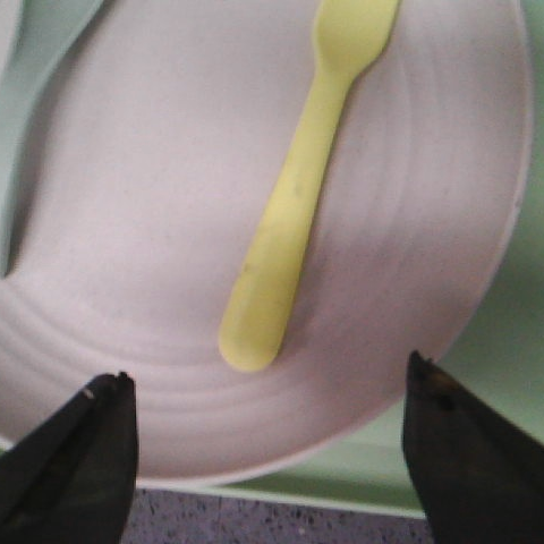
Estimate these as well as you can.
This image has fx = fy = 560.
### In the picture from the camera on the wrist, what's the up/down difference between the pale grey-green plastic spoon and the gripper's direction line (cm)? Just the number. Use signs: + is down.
-7.9

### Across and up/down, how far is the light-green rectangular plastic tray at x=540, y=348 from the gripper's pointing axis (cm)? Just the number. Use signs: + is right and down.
[9.8, 2.9]

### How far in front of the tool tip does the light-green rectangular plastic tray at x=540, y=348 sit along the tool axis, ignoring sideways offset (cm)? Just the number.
7.9

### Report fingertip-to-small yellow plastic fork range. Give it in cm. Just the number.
13.6

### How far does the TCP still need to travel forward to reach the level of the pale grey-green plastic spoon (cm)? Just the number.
11.4

